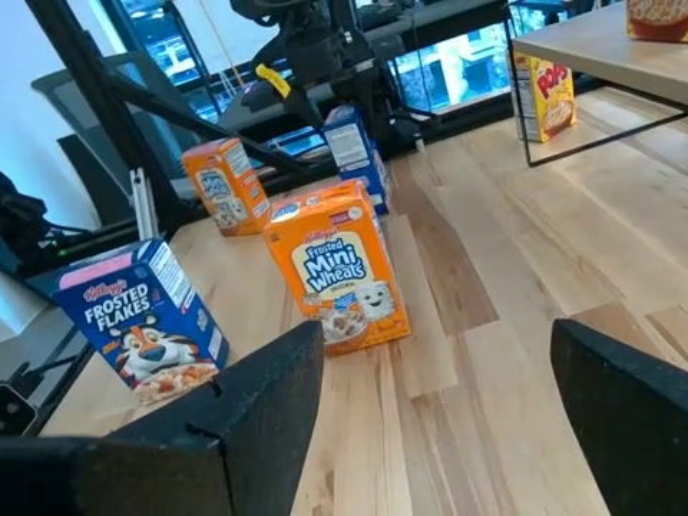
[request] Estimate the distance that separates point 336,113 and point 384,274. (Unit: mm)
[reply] around 272 mm
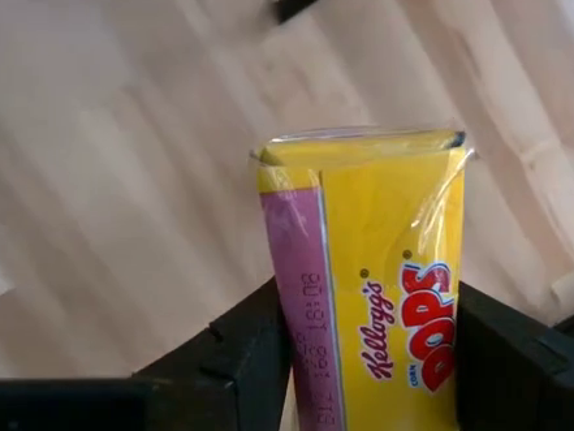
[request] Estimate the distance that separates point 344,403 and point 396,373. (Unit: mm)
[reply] around 11 mm
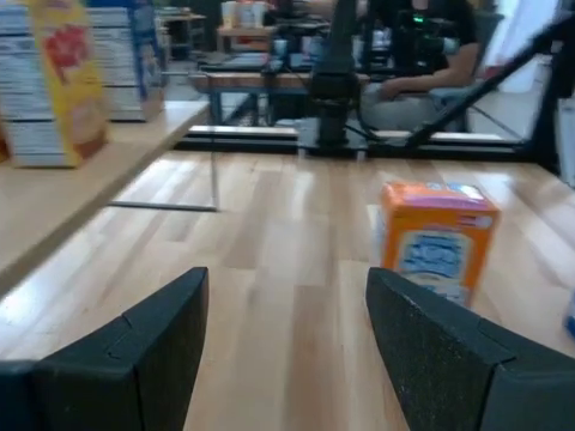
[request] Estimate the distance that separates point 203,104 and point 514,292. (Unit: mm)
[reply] around 387 mm
